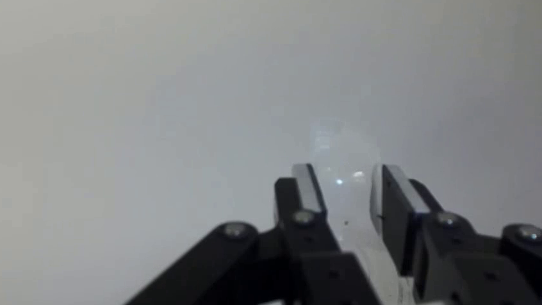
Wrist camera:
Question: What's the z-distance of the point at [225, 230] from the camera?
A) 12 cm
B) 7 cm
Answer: A)

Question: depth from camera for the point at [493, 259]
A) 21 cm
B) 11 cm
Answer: B)

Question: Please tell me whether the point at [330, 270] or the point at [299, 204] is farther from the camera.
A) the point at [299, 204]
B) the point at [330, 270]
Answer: A)

